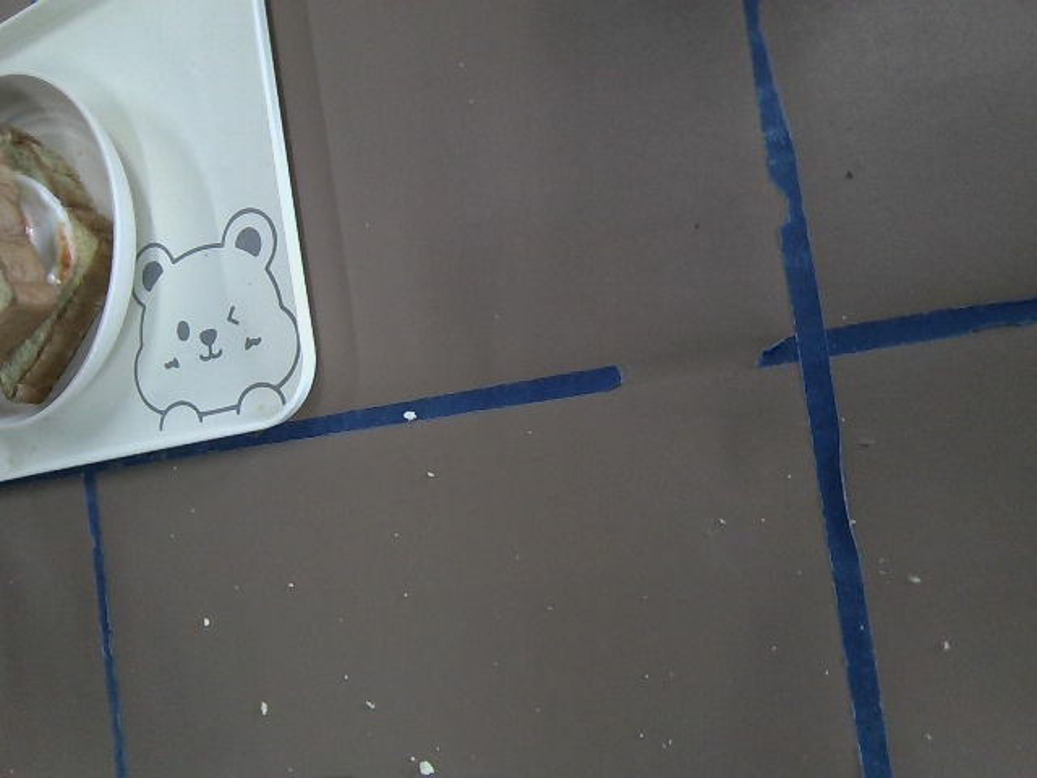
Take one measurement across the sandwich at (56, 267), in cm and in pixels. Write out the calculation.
Physical size ≈ 12.7 cm
Edge pixels: (56, 154), (56, 383)
Size in pixels = 383 - 154 = 229 px
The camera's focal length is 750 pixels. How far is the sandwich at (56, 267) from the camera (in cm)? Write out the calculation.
Distance = focal length * physical size / size in pixels = 750 * 12.7 / 229 = 41.6 cm
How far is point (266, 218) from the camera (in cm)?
37.4
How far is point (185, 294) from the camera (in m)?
0.397
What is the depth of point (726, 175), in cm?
28.2
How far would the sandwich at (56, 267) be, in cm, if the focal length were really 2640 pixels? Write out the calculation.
Distance = focal length * physical size / size in pixels = 2640 * 12.7 / 229 = 146.4 cm
